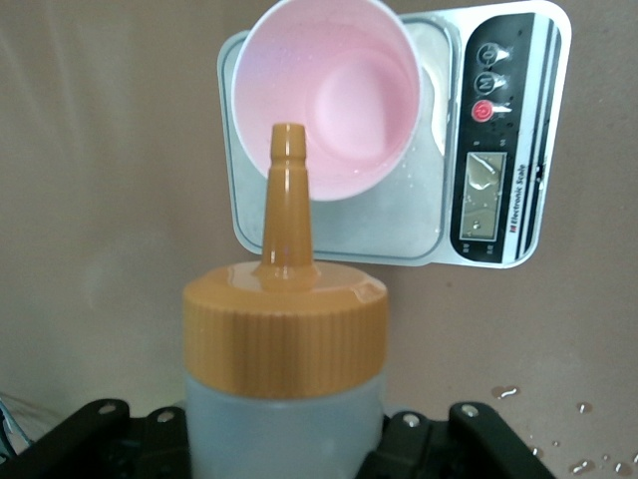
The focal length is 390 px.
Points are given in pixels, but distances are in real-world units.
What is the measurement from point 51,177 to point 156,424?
355 mm

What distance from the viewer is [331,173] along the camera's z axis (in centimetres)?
19.7

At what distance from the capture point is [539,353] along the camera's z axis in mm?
275

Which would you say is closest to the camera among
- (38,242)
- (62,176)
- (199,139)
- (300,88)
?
(300,88)

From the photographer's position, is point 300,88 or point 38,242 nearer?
point 300,88

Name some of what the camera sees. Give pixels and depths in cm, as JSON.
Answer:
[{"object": "squeeze bottle", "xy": [286, 340], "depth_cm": 8.1}, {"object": "scale", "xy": [424, 200], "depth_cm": 23.1}]

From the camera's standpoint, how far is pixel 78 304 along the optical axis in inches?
16.23

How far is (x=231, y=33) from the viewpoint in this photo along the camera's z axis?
27.0 cm

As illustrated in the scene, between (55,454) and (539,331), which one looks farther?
(539,331)

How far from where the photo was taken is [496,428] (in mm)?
99

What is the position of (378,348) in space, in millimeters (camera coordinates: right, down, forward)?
(16, 30, 107)

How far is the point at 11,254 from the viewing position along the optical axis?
42.1 centimetres

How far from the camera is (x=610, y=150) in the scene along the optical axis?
0.736 ft

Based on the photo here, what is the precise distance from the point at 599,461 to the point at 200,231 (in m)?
0.360

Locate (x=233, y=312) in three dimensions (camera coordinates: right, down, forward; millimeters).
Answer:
(-18, 15, 80)

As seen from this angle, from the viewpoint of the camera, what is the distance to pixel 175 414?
11.1 cm

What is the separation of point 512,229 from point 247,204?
17.3cm

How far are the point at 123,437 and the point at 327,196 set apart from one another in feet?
0.344
